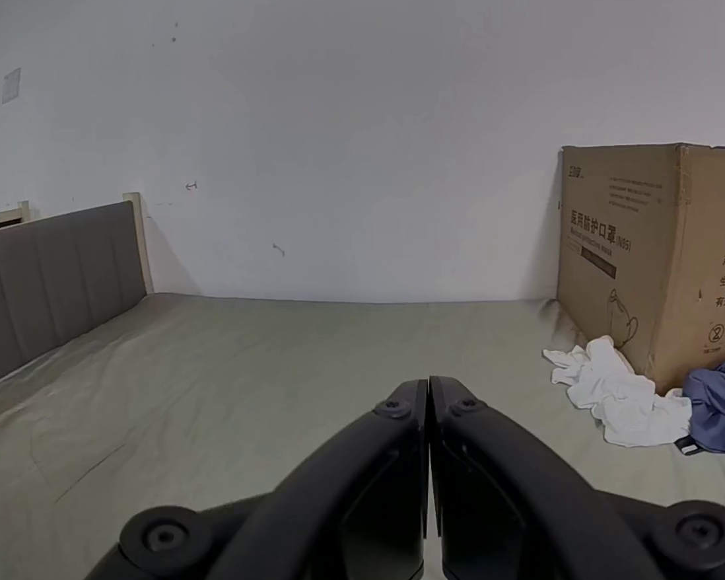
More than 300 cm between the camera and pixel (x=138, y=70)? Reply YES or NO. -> NO
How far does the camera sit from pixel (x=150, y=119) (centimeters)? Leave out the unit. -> 120.0
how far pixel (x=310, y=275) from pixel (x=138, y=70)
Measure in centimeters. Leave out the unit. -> 105.6
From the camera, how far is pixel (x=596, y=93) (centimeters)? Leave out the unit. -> 89.5
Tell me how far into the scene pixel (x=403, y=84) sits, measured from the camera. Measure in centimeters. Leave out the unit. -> 101.0
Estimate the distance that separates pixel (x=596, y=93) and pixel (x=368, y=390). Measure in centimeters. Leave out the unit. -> 108.5
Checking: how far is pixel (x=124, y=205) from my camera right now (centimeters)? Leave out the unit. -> 121.7
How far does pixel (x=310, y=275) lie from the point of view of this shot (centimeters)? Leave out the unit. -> 127.2
